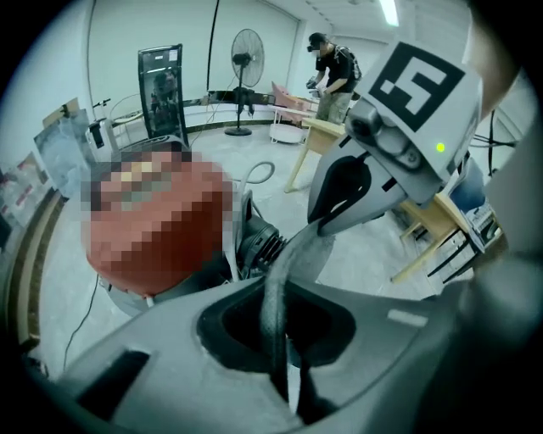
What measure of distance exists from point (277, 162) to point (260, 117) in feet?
6.199

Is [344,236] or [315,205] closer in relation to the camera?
[315,205]

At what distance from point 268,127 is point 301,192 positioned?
6.782 ft

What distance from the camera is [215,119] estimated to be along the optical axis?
1.779 meters

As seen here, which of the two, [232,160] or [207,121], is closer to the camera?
[232,160]

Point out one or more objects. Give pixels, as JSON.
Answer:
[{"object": "grey dust bag", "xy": [293, 258]}]

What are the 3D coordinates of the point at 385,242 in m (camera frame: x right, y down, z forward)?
(0.776, 0.200, 0.683)

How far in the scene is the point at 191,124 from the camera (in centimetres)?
157.5

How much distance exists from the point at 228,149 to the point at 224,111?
1219mm

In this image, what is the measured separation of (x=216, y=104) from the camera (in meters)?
1.627

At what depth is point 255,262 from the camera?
134mm

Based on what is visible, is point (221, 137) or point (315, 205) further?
point (221, 137)

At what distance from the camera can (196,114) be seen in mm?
1516

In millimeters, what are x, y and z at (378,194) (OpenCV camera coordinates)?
(94, -16, 91)

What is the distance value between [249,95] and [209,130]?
95.8 cm

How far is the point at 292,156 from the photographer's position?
4.445 feet

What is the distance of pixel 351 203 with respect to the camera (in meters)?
0.114

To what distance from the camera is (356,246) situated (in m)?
0.645
